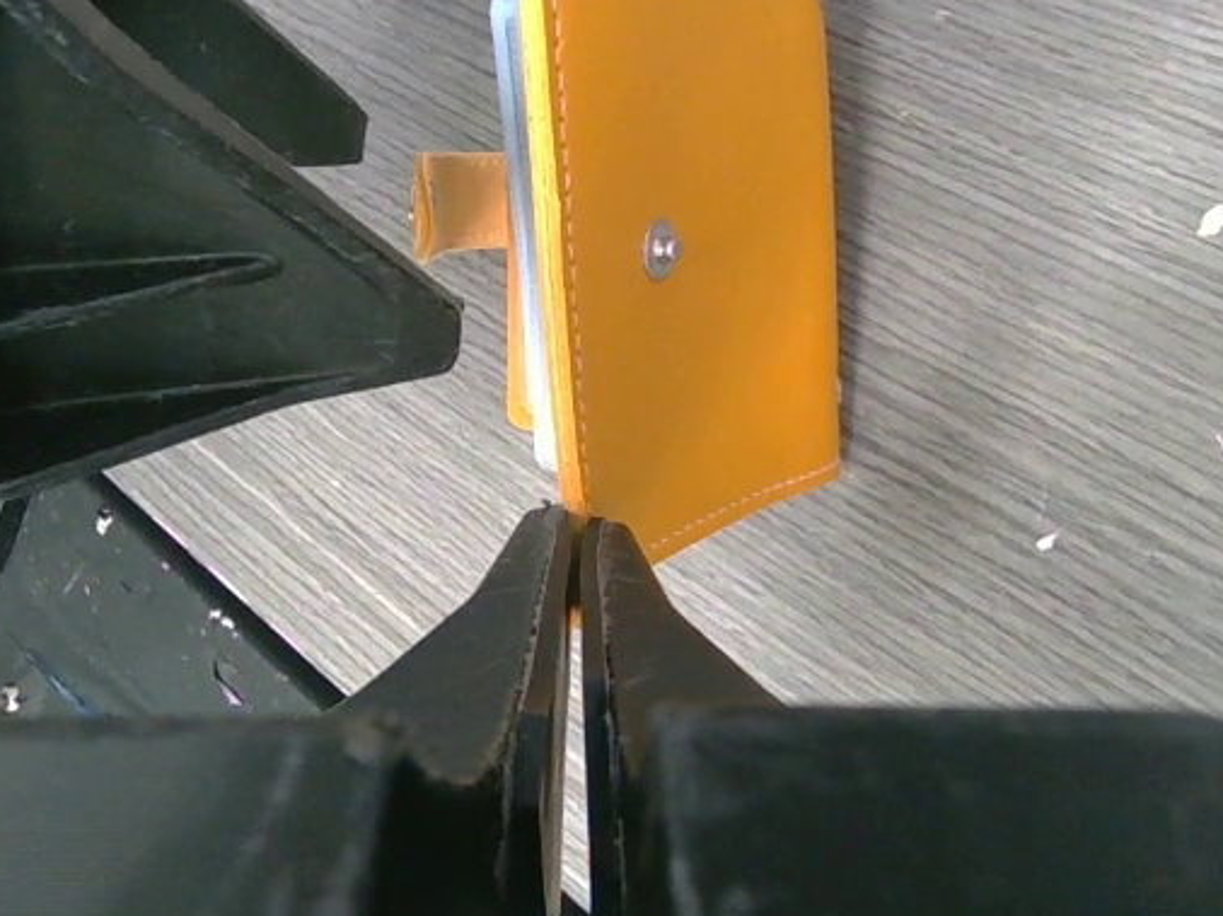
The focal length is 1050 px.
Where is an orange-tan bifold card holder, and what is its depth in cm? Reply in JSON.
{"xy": [653, 194], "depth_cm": 14.6}
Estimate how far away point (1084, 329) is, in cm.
18.6
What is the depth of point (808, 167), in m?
0.180
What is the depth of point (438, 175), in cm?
20.9
